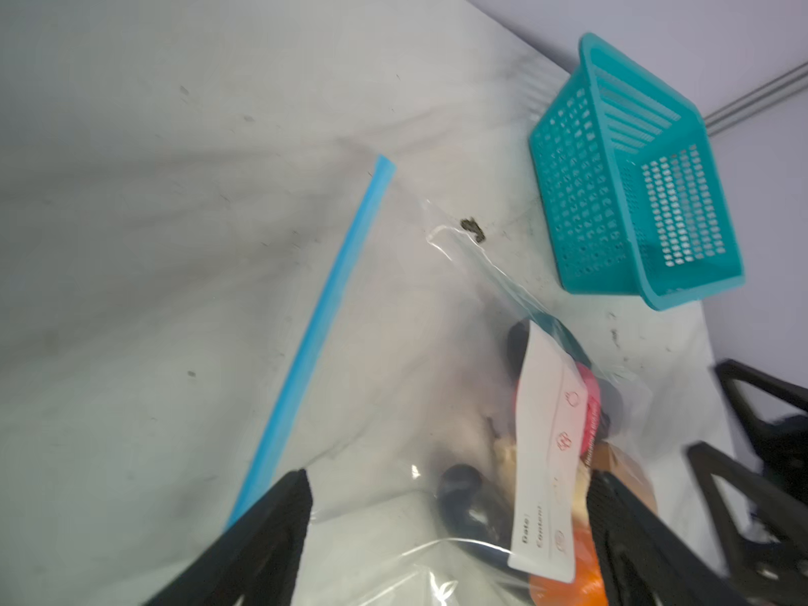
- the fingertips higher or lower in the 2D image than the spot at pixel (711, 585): higher
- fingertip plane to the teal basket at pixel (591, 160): 29.3 centimeters
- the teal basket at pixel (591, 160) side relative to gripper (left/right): right
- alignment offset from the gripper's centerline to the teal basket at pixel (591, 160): right 13.9 centimeters, up 5.1 centimeters
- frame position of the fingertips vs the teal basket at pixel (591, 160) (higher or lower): lower
